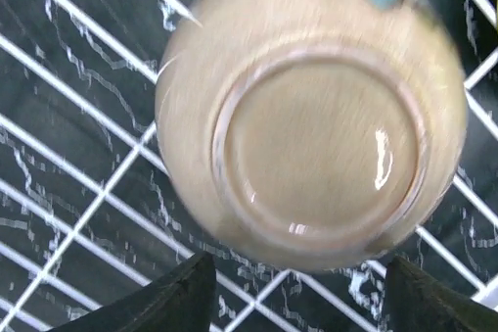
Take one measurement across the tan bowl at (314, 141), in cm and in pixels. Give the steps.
Real span ≈ 8.9 cm
Edge pixels: (157, 122), (466, 122)
Apparent span = 466 − 157 = 309 px
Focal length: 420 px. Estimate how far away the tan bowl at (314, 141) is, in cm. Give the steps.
Distance = focal length × real span ÷ apparent span = 420 × 8.9 ÷ 309 = 12.1 cm
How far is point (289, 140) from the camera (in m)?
0.112
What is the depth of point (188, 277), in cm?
11.6
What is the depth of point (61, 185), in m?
0.223
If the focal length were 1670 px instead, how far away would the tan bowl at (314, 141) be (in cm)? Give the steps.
Distance = focal length × real span ÷ apparent span = 1670 × 8.9 ÷ 309 = 48.1 cm
